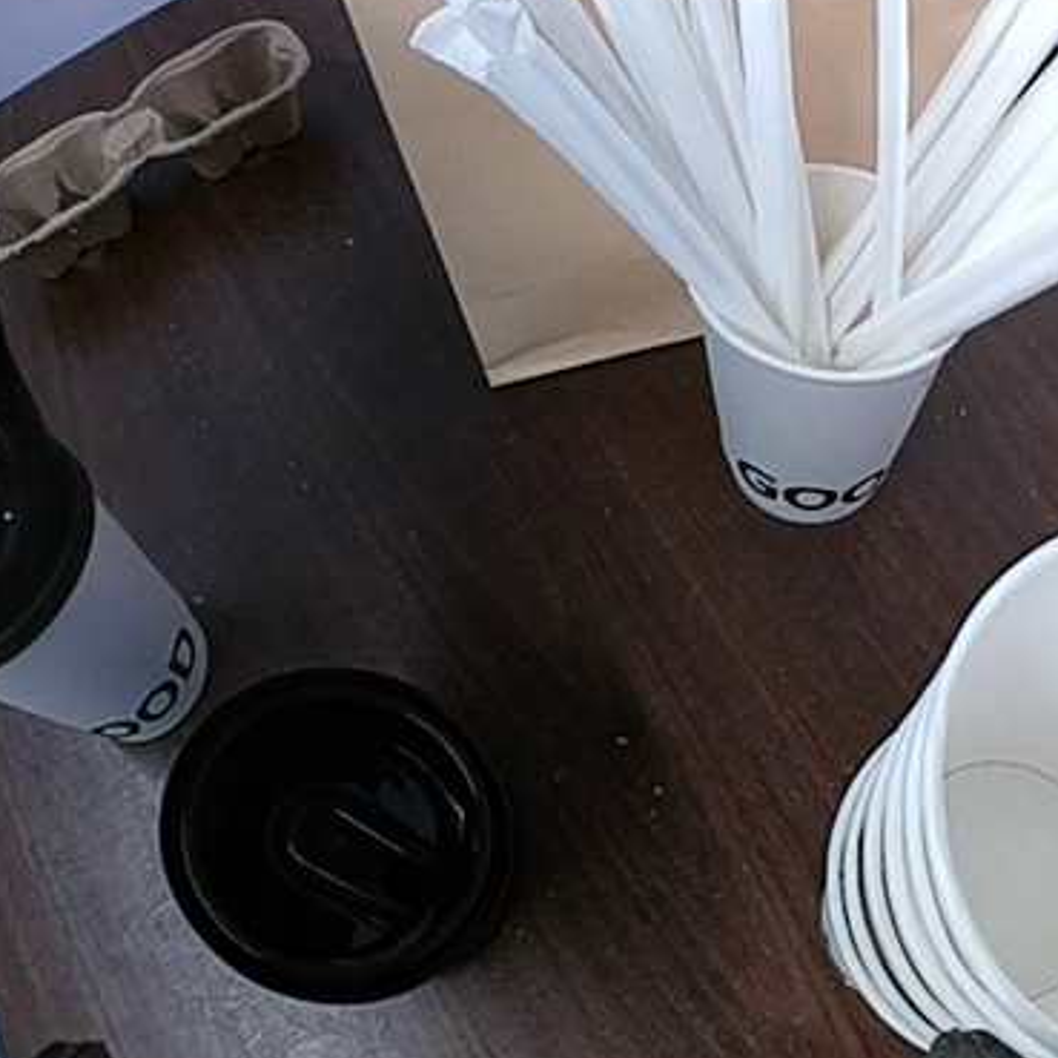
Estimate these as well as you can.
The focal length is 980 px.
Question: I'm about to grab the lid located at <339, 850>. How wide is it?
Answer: My estimate is 8.7cm.

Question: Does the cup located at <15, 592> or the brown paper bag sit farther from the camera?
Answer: That's the brown paper bag.

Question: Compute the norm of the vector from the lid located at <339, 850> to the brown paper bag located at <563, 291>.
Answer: That's roughly 22.4cm.

